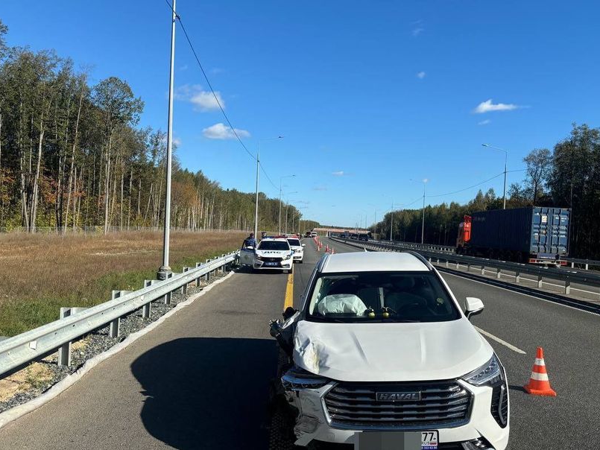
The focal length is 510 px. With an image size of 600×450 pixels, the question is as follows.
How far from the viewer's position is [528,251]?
106 feet

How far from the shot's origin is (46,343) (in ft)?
18.9

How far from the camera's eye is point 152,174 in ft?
263

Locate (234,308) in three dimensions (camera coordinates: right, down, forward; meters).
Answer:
(-1.54, 1.98, 12.02)

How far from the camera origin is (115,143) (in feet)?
205

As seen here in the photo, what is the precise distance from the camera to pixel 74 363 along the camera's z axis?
6911mm

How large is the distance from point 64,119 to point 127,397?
53.5m

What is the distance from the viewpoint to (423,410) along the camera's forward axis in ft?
11.1

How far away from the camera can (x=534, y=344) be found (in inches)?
329

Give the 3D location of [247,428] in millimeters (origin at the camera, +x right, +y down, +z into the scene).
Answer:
(-467, 1830, 4580)

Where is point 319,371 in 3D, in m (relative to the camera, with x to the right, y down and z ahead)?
(0.14, 1.04, 3.62)

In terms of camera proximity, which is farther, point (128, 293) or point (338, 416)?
point (128, 293)

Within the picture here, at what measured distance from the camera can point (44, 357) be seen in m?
6.53

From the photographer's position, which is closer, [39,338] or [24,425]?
[24,425]

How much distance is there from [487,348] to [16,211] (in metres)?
65.7

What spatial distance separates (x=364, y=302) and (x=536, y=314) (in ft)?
26.9

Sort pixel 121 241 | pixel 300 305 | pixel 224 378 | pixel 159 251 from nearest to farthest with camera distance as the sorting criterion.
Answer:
pixel 300 305, pixel 224 378, pixel 159 251, pixel 121 241

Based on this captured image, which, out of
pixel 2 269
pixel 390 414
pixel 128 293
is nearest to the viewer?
pixel 390 414

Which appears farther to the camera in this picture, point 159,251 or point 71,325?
point 159,251

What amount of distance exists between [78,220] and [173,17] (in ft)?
204

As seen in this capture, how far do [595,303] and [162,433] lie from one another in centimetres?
1288

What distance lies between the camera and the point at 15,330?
815cm

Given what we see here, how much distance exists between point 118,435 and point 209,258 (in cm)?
2525
